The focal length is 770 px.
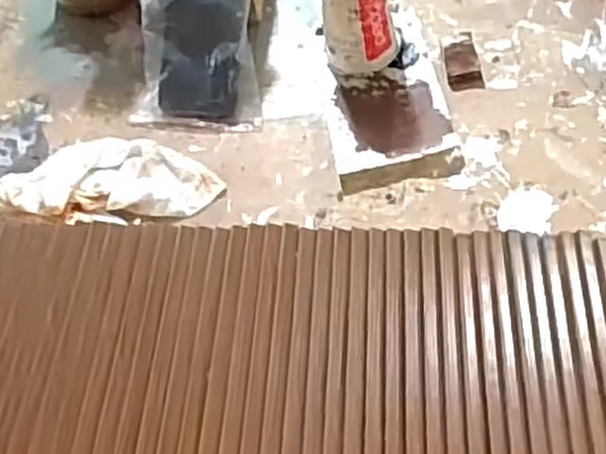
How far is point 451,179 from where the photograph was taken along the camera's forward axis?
0.748 metres

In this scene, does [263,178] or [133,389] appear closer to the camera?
[133,389]

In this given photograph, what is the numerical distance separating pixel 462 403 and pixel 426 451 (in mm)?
40

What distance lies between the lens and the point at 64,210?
0.750 metres

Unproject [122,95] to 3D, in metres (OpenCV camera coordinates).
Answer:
(-0.198, -0.148, 0.884)

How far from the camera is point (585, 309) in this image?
1.800ft

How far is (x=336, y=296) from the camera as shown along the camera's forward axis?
1.906ft

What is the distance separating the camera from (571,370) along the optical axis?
0.527 meters

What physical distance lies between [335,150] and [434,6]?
0.789ft

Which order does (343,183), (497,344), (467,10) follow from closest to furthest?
(497,344)
(343,183)
(467,10)

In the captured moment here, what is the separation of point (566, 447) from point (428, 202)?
296 mm

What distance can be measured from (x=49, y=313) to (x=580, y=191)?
47.6 cm

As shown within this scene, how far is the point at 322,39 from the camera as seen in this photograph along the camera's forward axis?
86.3cm

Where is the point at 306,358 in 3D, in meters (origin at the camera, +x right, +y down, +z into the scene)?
(0.005, 0.091, 0.558)

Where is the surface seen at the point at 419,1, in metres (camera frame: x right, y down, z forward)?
(0.138, -0.268, 0.885)

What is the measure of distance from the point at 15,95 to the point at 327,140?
355mm

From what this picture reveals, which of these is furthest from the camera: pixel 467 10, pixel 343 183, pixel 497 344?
pixel 467 10

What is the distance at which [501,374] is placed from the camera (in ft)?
1.737

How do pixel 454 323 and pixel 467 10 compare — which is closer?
pixel 454 323

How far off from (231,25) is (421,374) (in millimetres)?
438

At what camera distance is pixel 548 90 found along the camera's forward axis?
0.791 meters

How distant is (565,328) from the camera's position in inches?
21.38
